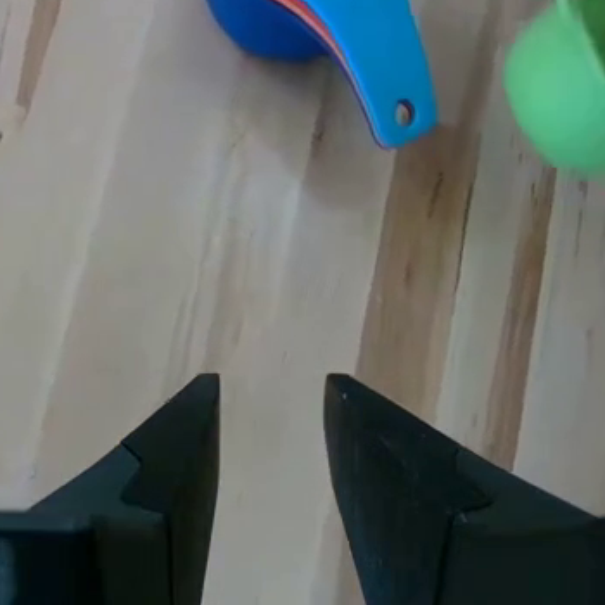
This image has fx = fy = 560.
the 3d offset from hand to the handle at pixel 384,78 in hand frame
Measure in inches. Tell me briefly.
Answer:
2.1 inches to the right, 2.5 inches up and 5.8 inches forward, relative to the hand.
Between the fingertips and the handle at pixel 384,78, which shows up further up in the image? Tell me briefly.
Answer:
The handle at pixel 384,78 is further up in the image.
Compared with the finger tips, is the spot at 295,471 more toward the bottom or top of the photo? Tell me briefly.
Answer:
The spot at 295,471 is nearer the bottom of the photo than the finger tips.
